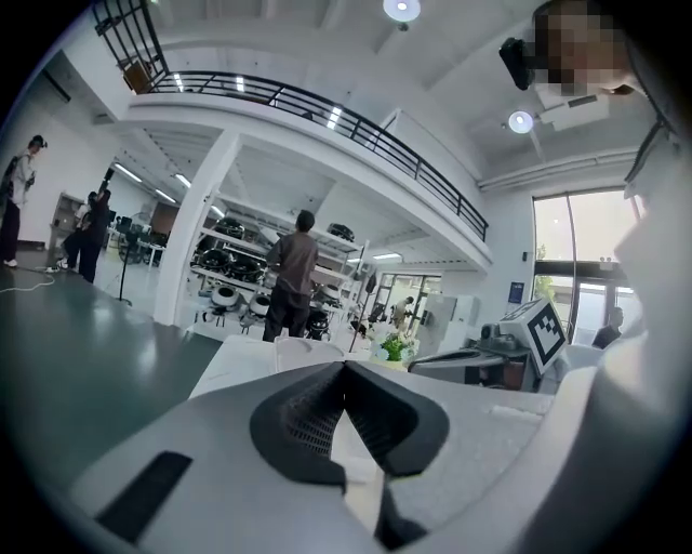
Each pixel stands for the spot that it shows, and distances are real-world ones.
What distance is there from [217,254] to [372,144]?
9.023 ft

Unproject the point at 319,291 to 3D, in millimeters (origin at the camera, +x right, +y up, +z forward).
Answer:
(-332, -177, 2096)

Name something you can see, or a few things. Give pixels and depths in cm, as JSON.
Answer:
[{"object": "box", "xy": [306, 351], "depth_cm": 41.3}]

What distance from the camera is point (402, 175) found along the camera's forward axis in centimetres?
201.7

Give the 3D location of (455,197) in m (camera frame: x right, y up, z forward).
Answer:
(2.305, 1.682, 2.826)

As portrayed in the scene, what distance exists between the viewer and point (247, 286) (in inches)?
64.37

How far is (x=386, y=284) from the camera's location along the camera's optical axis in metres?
6.27

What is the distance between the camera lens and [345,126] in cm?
198.2

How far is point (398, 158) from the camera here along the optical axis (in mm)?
2286

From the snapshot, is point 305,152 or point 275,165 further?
point 275,165

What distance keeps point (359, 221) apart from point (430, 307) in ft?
9.55

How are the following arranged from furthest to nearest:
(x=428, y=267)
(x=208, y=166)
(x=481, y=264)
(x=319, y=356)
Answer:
(x=428, y=267)
(x=481, y=264)
(x=208, y=166)
(x=319, y=356)

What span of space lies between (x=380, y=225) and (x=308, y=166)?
1972mm

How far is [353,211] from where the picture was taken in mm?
3045

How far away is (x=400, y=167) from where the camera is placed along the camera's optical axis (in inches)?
93.98

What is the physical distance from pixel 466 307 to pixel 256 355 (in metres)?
4.12

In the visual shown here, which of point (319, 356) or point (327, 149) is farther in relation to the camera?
point (327, 149)

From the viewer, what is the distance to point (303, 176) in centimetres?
247.9
